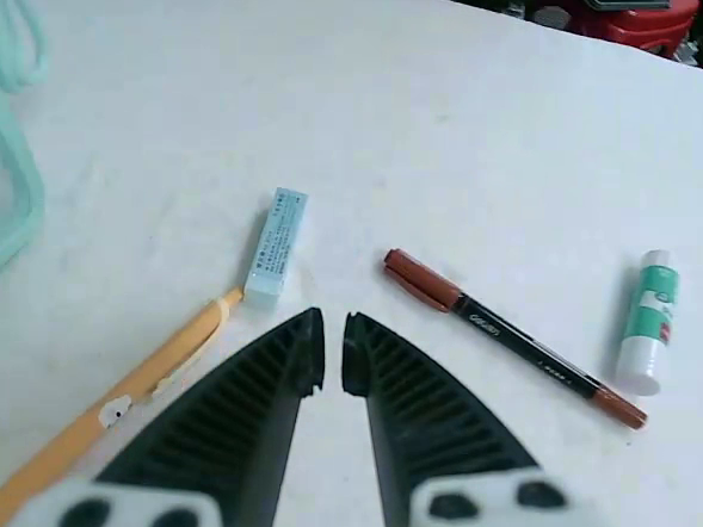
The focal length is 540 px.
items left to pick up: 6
Who is nearer to the camera, the brown pen located at column 509, row 338 or the surface at column 234, row 166? Answer: the brown pen located at column 509, row 338
Identify whichever of the surface at column 30, row 296 and the surface at column 177, row 149 lies farther from the camera. Answer: the surface at column 177, row 149
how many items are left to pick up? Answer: 6 items
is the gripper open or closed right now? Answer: it's slightly open, with a narrow gap between the fingertips.
Determine whether the light blue eraser located at column 272, row 248 or the point located at column 116, row 409 is closer to the camera. Answer: the point located at column 116, row 409
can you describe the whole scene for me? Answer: a black two-fingered gripper reaches over a white surface with a small light blue box-shaped item, a brown and black marker, a green and white tube and an orange stick-like object on it. a mint green looped thing sits at the left edge, and something red is partly visible at the top right.
What is the true 3D distance from the surface at column 30, row 296 to the surface at column 39, row 345? Answer: approximately 2.5 cm
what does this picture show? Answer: it shows a robot gripper above a white surface with a few stationery-like items spread out on it.
